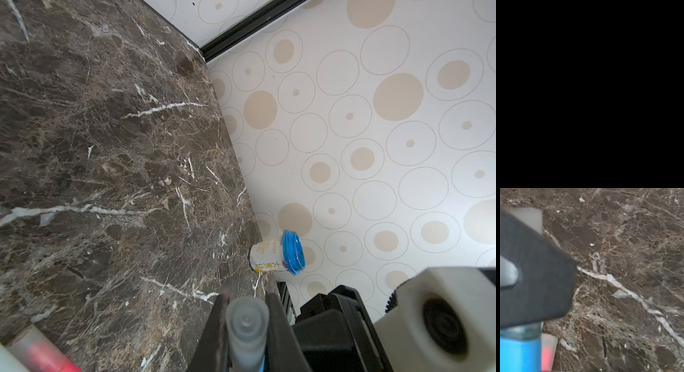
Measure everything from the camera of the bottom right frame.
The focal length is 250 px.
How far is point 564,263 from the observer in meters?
0.07

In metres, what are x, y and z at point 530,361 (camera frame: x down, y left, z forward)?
(0.023, 0.019, 0.078)

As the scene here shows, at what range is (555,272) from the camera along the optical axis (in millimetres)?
74

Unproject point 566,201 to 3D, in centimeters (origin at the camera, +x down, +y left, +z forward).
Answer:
(-8.7, 3.0, 29.6)

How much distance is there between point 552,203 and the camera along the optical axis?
29.3 cm

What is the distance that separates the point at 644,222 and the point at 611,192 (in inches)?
1.95

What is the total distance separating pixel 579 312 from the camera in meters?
0.25

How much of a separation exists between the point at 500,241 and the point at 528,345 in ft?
0.10

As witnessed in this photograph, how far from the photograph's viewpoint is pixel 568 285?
0.249ft

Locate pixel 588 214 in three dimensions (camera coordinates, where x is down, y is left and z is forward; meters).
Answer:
(-0.070, 0.005, 0.293)

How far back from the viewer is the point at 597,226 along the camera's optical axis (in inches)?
11.33

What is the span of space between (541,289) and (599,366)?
0.18 m

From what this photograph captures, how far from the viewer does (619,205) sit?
301mm

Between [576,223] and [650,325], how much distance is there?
0.12 m

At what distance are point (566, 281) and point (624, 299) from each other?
191mm

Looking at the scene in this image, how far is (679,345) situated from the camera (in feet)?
0.83

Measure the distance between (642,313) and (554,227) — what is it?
119mm

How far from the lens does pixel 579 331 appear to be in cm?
24.6
